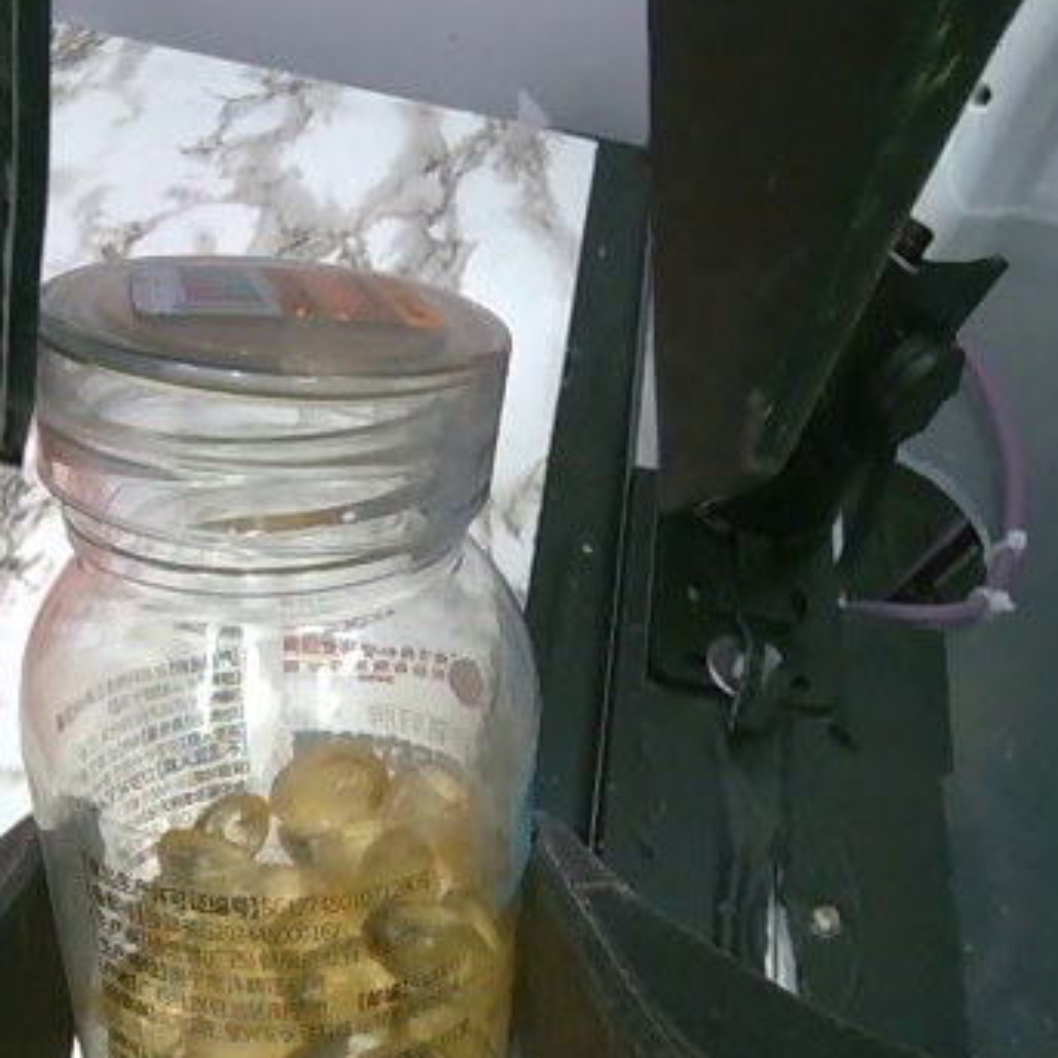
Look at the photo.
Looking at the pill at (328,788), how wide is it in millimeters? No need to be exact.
About 10 mm
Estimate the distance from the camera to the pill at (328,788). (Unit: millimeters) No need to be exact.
About 103 mm
